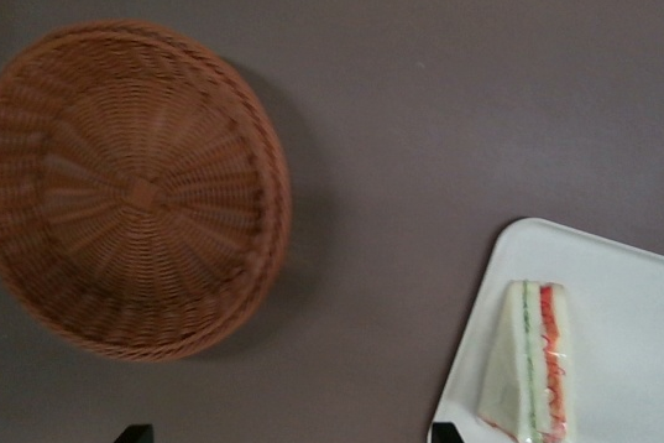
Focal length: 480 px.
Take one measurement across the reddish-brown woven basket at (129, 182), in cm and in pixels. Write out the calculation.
Physical span ≈ 28.6 cm
Opposite edges: (41, 40), (220, 338)
Span in pixels = √((220 - 41)² + (338 - 40)²) = 348 px
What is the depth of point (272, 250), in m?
0.41
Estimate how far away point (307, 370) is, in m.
0.48
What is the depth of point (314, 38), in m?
0.43
